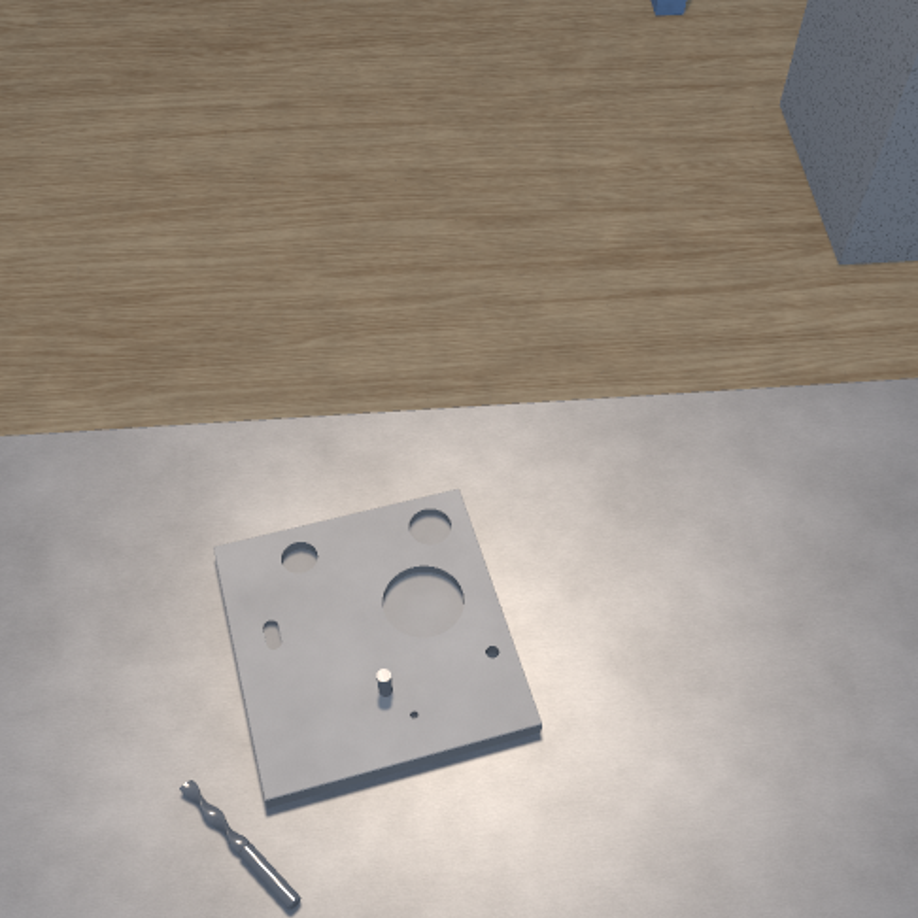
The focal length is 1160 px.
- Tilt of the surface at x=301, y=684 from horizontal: 0 deg
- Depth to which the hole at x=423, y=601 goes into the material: 0.7 centimetres
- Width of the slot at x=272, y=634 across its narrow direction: 0.8 centimetres
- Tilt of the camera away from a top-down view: 36 deg
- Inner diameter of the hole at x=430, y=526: 2.4 centimetres
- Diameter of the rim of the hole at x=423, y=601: 4.4 centimetres
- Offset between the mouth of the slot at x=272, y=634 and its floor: 0.4 centimetres
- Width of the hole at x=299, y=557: 2.0 centimetres
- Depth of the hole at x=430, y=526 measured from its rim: 0.6 centimetres
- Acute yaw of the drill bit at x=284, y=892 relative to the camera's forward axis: 45 deg
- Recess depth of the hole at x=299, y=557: 0.7 centimetres
